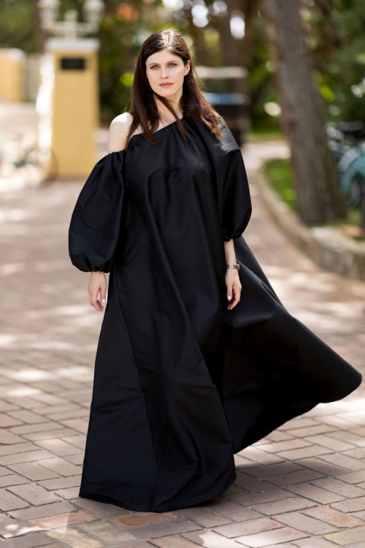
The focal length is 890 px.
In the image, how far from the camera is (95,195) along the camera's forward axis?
143 inches

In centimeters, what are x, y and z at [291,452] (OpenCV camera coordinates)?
(53, 86, 429)

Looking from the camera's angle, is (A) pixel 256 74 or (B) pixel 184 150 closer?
(B) pixel 184 150

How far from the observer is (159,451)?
3.55 metres

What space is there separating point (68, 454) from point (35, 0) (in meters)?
29.1

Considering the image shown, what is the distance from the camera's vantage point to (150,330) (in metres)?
3.57

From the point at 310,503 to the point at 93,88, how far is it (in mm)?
14720

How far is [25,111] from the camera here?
24.8m

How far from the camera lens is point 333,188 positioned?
1100 cm

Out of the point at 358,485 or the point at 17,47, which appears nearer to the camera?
the point at 358,485

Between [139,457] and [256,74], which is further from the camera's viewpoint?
[256,74]

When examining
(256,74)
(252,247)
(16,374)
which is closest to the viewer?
(16,374)

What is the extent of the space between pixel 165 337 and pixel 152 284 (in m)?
0.23

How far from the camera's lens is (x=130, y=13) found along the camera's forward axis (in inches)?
1321

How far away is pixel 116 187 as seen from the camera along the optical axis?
3637mm

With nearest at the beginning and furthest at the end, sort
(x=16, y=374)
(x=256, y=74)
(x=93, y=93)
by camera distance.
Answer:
(x=16, y=374) < (x=93, y=93) < (x=256, y=74)

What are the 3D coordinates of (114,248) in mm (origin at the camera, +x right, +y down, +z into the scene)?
(-271, -101, 3559)

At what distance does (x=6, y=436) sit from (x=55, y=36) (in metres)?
25.3

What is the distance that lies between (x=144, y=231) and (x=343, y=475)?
4.66 feet

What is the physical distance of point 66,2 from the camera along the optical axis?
32.2m

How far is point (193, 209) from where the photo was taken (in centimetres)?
357

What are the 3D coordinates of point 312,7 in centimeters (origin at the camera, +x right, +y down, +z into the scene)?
(257, -526, 1755)

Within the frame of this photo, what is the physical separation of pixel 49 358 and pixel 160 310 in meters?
2.70
